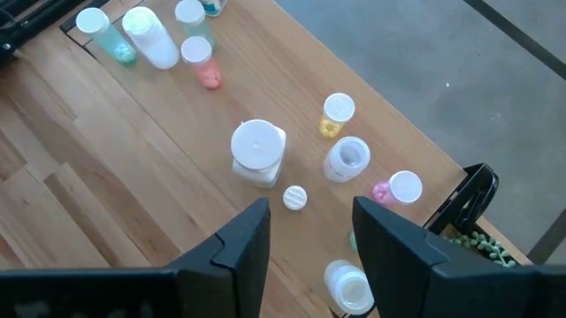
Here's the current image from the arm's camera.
Is the Euclidean distance from the gripper fingertips to the pink bottle seen at (195, 48) greater than 13 in? Return a boolean.
=> false
Quick check: is the small blue-green medicine bottle seen at (95, 26) more than 20 in away from the fingertips on the gripper, as the crow flies? Return a boolean.
=> false
Would you say the white-capped bottle seen at (142, 26) is to the right of my fingertips? Return a boolean.
=> false
